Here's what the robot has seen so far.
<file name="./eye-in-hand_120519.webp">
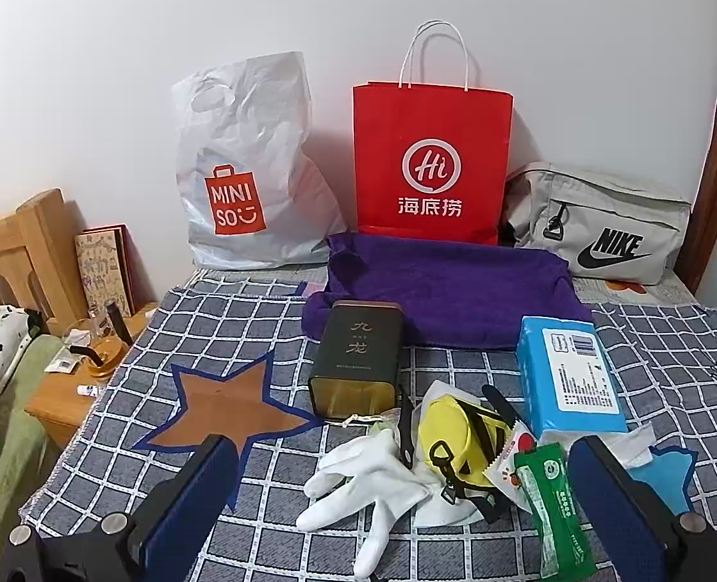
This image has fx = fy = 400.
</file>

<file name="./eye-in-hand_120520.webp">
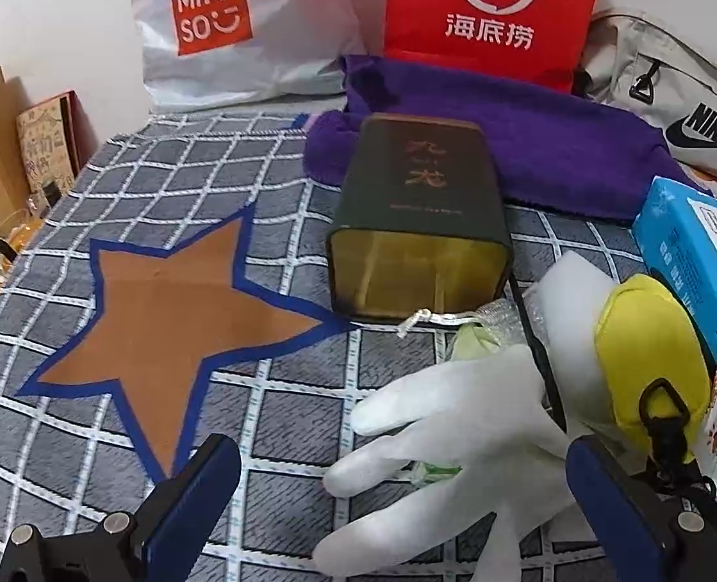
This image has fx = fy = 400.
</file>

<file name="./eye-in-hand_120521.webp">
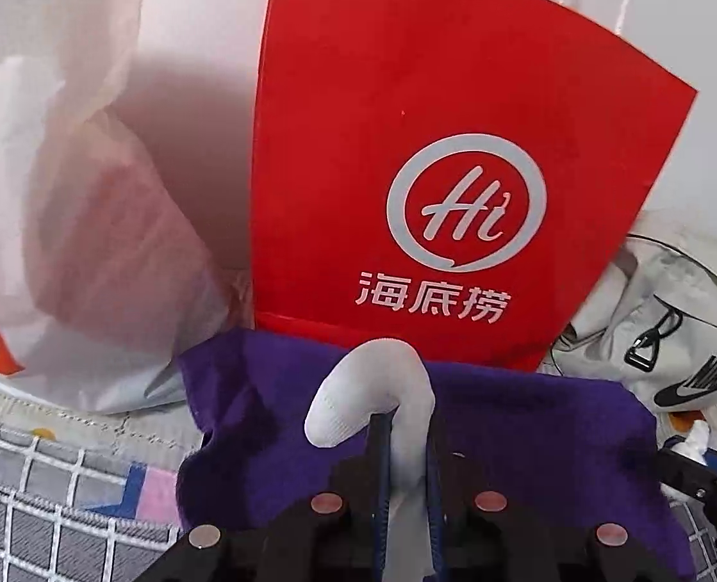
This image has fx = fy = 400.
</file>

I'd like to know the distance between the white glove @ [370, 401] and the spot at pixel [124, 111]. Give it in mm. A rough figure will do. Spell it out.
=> Two hundred ninety-six millimetres
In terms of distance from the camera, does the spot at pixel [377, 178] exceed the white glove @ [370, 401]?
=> Yes
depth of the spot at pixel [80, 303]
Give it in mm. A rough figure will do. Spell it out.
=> One hundred forty-nine millimetres
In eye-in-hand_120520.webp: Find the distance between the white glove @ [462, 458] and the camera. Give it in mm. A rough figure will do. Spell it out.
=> One hundred eight millimetres
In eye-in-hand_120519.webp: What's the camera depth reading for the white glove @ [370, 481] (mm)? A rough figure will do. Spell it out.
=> Two hundred seventy-one millimetres
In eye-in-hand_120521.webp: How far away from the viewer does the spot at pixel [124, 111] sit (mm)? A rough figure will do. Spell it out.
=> Two hundred fifty-two millimetres
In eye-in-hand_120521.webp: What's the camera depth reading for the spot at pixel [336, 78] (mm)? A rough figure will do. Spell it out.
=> One hundred fifty-seven millimetres
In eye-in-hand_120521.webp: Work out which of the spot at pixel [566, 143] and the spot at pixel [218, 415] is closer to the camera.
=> The spot at pixel [566, 143]
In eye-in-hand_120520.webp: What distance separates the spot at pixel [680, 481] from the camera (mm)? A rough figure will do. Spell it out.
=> Ninety-two millimetres
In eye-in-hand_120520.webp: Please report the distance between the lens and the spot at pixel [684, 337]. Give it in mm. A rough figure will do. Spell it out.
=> Ninety-seven millimetres
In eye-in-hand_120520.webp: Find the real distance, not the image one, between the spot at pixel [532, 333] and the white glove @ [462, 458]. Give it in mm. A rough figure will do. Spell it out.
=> Sixty-nine millimetres
